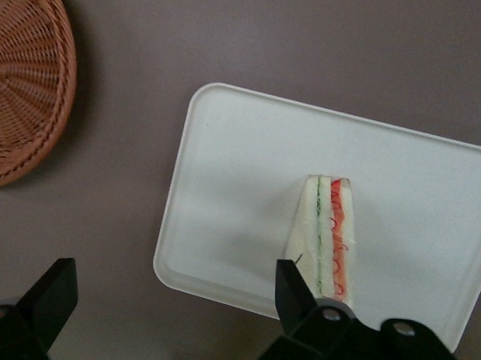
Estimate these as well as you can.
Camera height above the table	404 mm.
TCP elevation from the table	253 mm.
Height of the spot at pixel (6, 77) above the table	16 mm.
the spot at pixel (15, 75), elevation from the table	15 mm.
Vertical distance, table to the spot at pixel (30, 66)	16 mm.
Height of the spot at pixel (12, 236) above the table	0 mm.
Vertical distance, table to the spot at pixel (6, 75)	16 mm.
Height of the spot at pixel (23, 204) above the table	0 mm.
